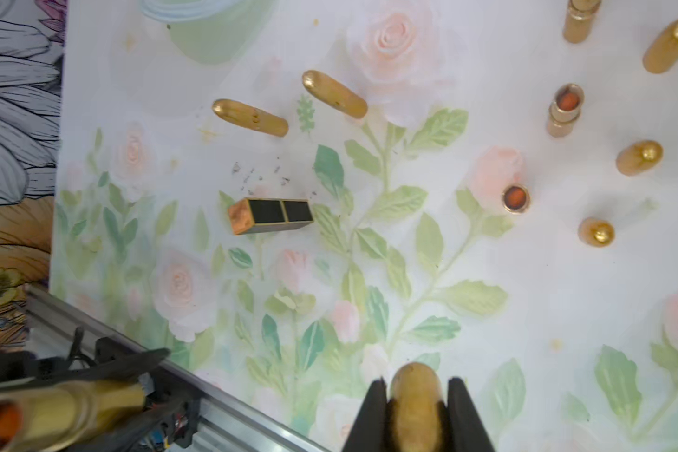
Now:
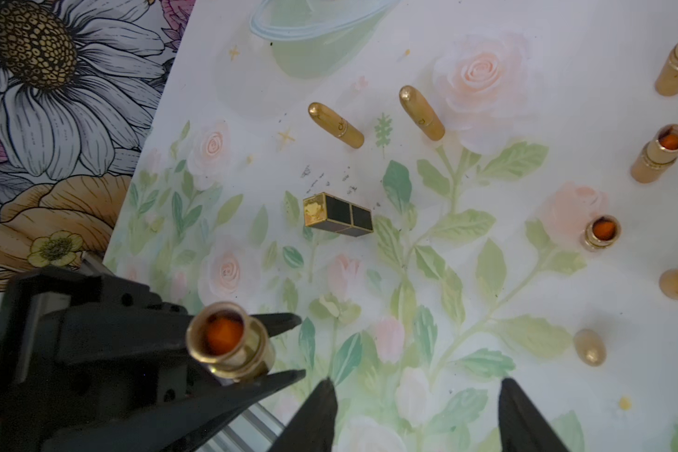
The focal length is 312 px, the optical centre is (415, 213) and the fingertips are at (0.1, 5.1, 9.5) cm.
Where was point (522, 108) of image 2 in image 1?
[439, 72]
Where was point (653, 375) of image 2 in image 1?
[577, 315]
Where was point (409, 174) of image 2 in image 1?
[339, 158]
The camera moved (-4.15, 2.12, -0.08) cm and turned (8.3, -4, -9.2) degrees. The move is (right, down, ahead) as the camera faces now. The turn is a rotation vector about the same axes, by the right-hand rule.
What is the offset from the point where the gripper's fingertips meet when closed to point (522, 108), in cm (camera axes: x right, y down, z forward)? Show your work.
In image 1: (439, 72)
Lens distortion: small
Without the rotation = (439, 72) rotated by (-8.3, 4, 9.2) degrees = (477, 129)
Shift in x = 477 - 522 = -45 px
Pixels from centre = 477 - 415 = 62 px
Depth = (focal length * move right - pixels from centre * move ahead) / shift = (312 * (-4.15) - 62 * (-0.08)) / (-45) = (-1294.8 - (-4.96)) / (-45) = -1289.84 / (-45) = 28.7 cm
Right of the camera ≈ 9.8 cm
Down from the camera ≈ -9.0 cm
Offset = (right, down, depth) - fingertips = (9.8, -9.0, 28.7) - (0.1, 5.1, 9.5) = (9.7, -14.1, 19.2) cm
Between the fingers? no
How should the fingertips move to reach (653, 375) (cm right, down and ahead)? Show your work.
In image 1: (577, 315)
Lens distortion: small
Without the rotation = (577, 315) rotated by (-8.3, 4, 9.2) degrees = (594, 403)
Shift in x = 594 - 653 = -59 px
Pixels from centre = 594 - 415 = 179 px
Depth = (focal length * move right - pixels from centre * move ahead) / shift = (312 * (-4.15) - 179 * (-0.08)) / (-59) = (-1294.8 - (-14.32)) / (-59) = -1280.48 / (-59) = 21.7 cm
Right of the camera ≈ 16.6 cm
Down from the camera ≈ 10.5 cm
Offset = (right, down, depth) - fingertips = (16.6, 10.5, 21.7) - (0.1, 5.1, 9.5) = (16.5, 5.4, 12.2) cm
Between the fingers? no
